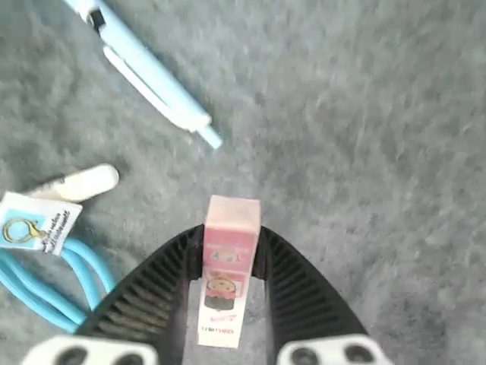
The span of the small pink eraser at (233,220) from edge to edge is 1.7 cm.
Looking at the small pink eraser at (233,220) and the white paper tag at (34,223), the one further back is the white paper tag.
